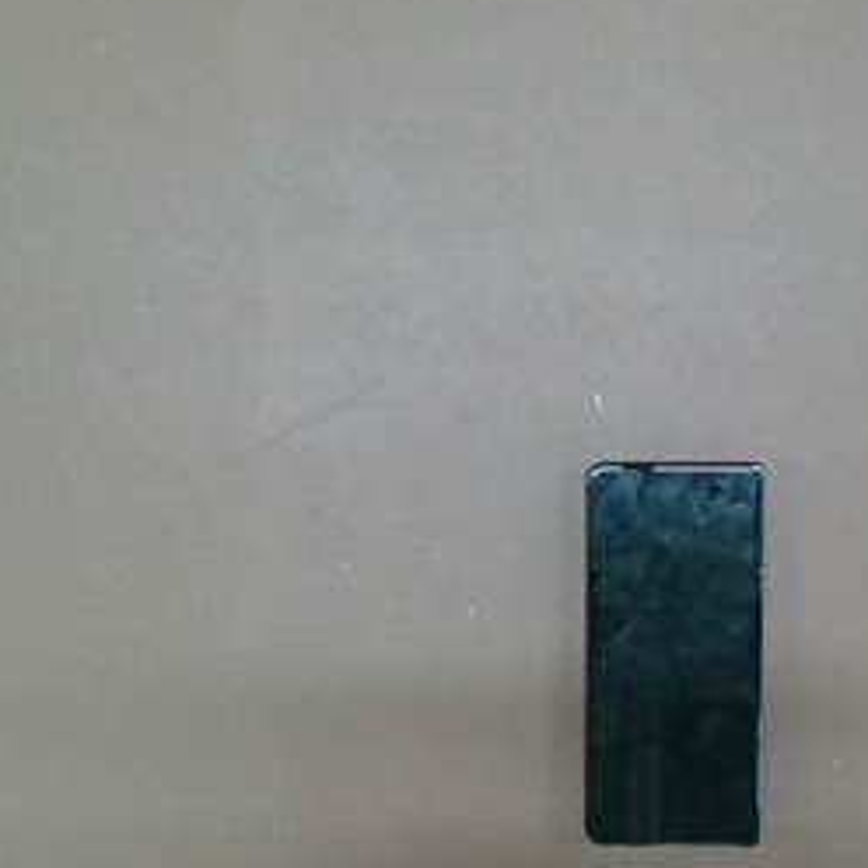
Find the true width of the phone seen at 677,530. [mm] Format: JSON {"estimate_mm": 70}
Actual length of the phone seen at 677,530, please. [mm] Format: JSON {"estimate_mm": 156}
